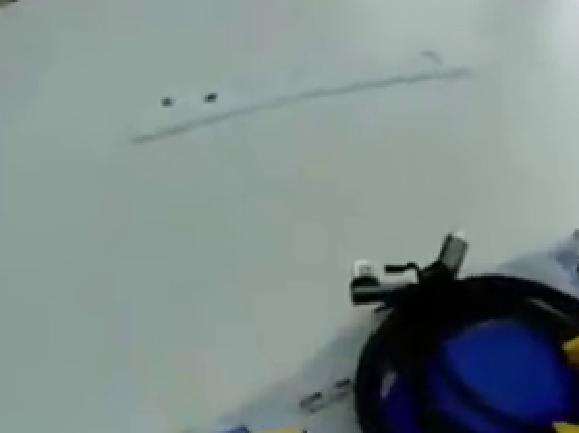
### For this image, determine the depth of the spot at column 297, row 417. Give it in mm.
About 147 millimeters

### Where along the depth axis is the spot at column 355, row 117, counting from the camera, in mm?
About 298 millimeters

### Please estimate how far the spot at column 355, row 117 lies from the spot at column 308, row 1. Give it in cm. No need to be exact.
About 25 centimeters

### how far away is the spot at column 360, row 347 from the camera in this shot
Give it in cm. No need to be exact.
About 17 centimeters

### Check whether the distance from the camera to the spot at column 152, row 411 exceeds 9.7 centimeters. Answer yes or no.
Yes

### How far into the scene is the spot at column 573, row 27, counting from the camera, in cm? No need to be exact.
About 49 centimeters

